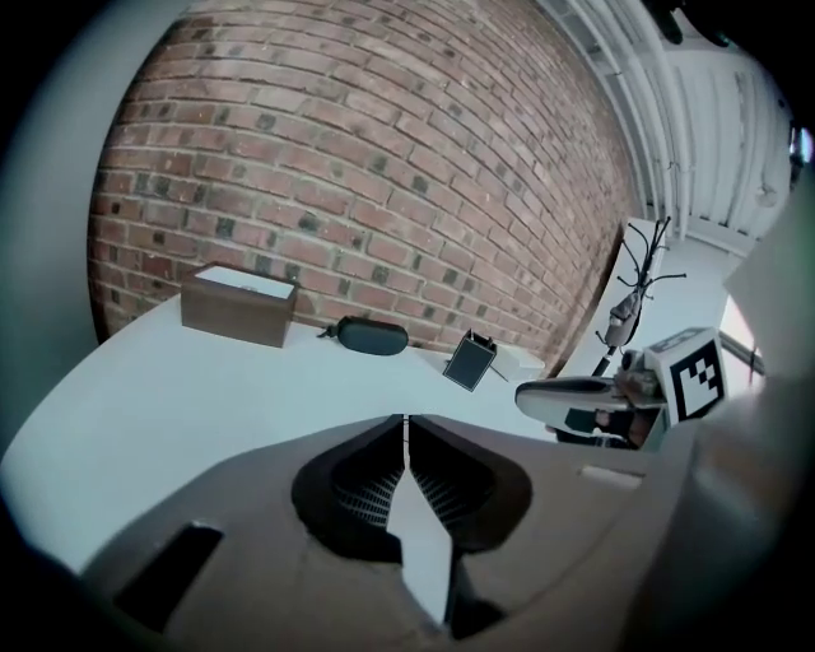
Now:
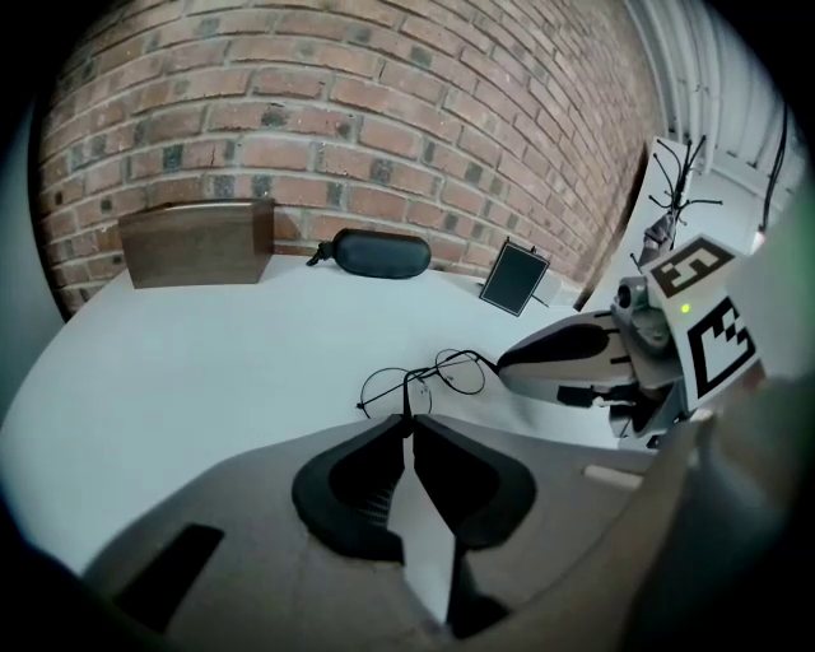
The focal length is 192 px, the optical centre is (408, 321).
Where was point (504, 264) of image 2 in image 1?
[463, 351]
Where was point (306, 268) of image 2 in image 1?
[316, 339]
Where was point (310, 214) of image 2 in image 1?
[324, 298]
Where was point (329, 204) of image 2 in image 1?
[339, 293]
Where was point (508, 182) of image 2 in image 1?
[479, 282]
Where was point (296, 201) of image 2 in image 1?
[315, 288]
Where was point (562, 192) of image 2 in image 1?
[529, 284]
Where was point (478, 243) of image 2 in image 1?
[451, 327]
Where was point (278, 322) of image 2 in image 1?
[298, 382]
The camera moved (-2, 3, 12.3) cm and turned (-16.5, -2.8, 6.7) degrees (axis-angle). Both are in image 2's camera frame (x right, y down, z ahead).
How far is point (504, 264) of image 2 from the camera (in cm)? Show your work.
Match in image 1: (463, 351)
Lens distortion: too large to triangulate
Depth by eye ≈ 31.1 cm
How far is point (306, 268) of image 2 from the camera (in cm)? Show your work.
Match in image 1: (316, 339)
Lens distortion: too large to triangulate
Depth by eye ≈ 27.7 cm
